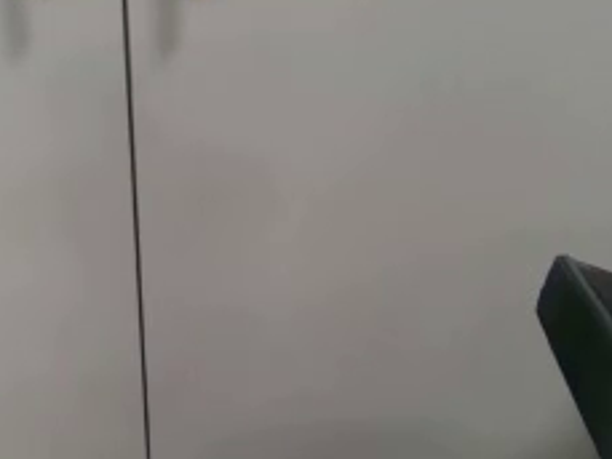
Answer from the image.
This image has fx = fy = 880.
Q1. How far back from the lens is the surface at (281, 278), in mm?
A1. 594 millimeters

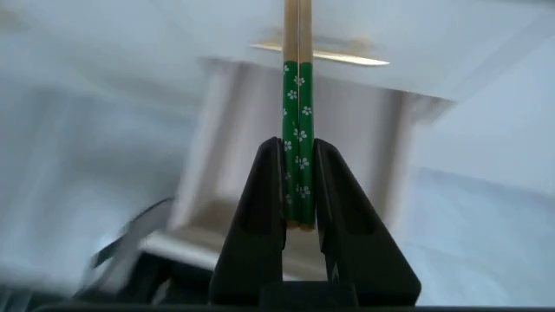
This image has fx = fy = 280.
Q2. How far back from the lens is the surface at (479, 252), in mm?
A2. 809 millimeters

